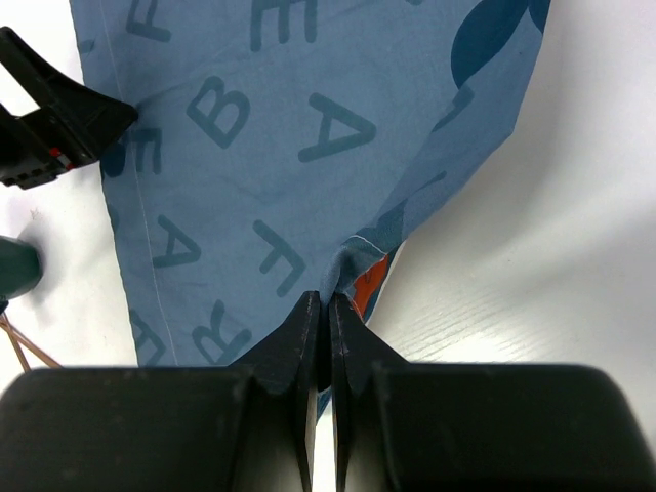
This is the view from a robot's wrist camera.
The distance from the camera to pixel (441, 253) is 26 cm.
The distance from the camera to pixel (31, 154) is 30 cm.
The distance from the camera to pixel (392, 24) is 26 cm.
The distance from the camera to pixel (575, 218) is 22 cm.
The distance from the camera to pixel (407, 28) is 25 cm.
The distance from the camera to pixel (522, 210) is 24 cm.
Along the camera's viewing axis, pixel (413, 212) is 27 cm out.
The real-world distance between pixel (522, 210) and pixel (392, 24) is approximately 14 cm.
